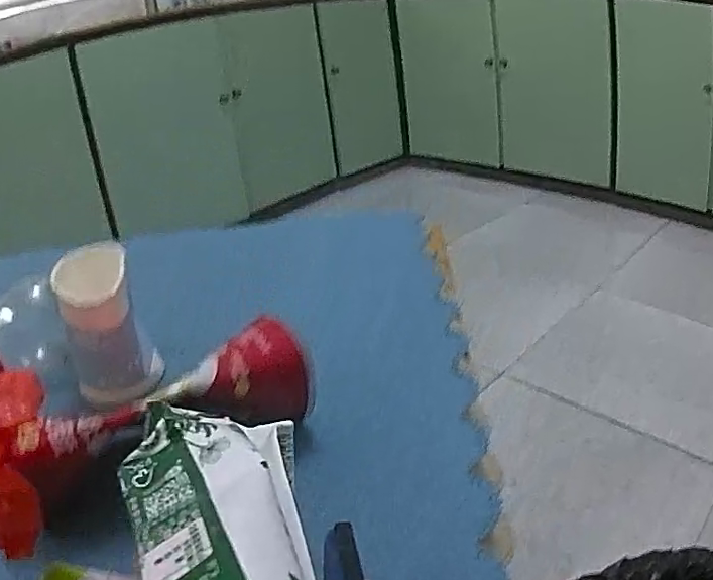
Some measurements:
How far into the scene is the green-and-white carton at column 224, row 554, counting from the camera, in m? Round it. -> It's about 0.1 meters away.
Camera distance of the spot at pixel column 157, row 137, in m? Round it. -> Roughly 1.8 meters from the viewpoint.
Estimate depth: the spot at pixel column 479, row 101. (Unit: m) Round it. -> Estimated at 2.3 meters.
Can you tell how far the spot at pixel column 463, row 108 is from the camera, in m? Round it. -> Its depth is about 2.4 meters.
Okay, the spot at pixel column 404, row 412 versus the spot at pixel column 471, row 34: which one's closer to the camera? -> The spot at pixel column 404, row 412 is the nearer one.
